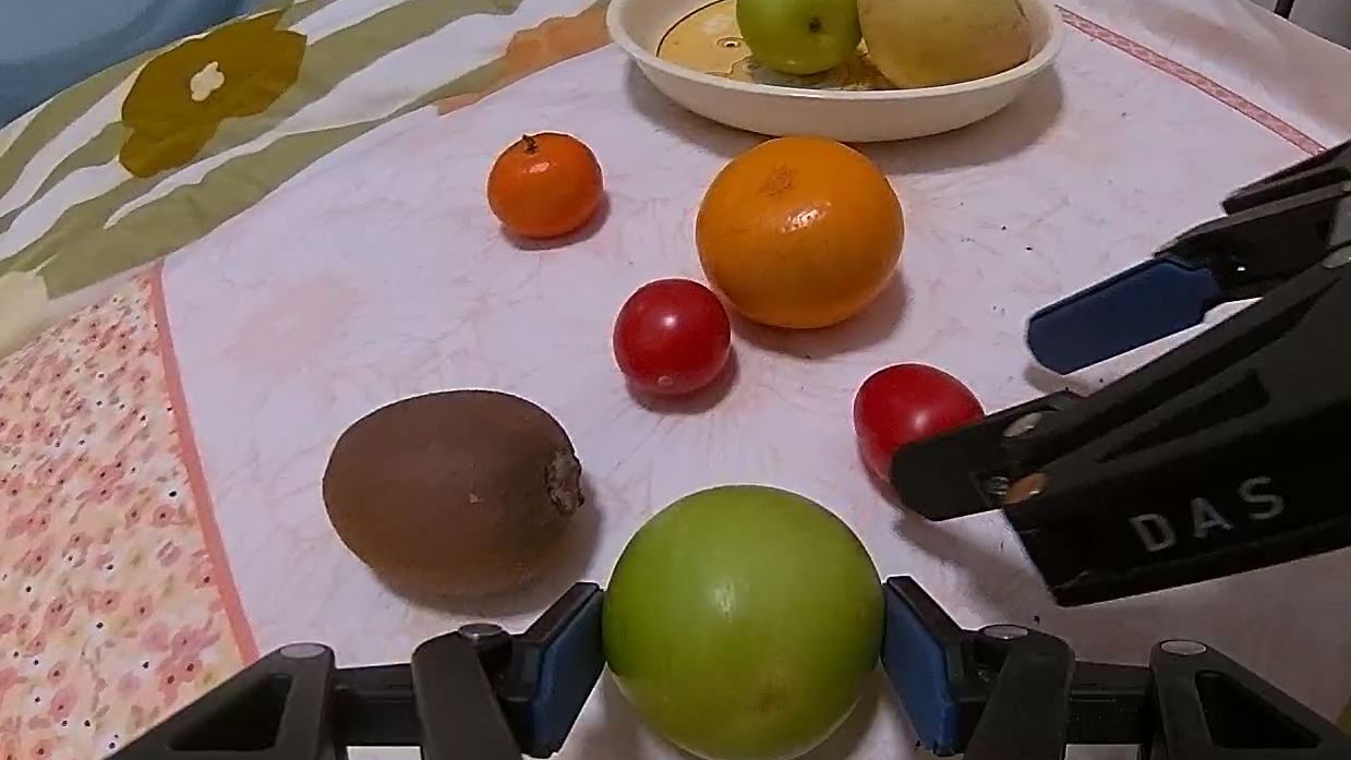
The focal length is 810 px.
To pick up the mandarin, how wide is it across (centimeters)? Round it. 4 centimetres
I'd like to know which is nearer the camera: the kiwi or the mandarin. the kiwi
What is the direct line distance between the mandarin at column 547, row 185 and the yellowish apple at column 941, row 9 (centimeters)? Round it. 15 centimetres
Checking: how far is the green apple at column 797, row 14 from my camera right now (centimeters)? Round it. 29 centimetres
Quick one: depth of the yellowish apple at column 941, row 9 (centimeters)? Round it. 26 centimetres
